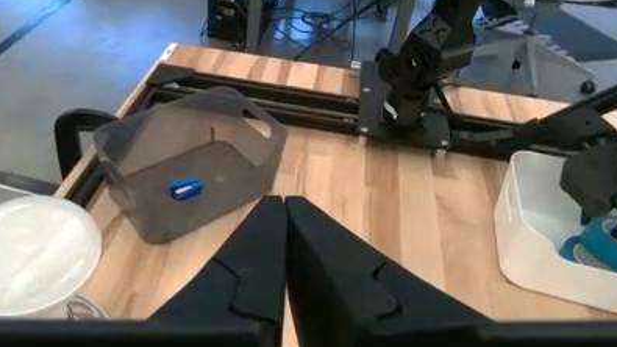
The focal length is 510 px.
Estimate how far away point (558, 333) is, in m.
0.04
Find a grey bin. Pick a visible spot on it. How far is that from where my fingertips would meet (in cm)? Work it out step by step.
Where the fingertips would meet: pixel (286, 216), depth ≈ 11.0 cm
Grey bin: pixel (206, 138), depth ≈ 69.0 cm
Forward = object depth − fingertip depth = 69.0 − 11.0 = 58.0 cm
Right of the fingertips ≈ -5.4 cm
Down from the fingertips ≈ -0.5 cm
Distance = √(forward² + right² + down²) = √(58.0² + (-5.4)² + (-0.5)²) = 58.3 cm
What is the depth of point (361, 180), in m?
0.65
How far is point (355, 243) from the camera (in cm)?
8.1
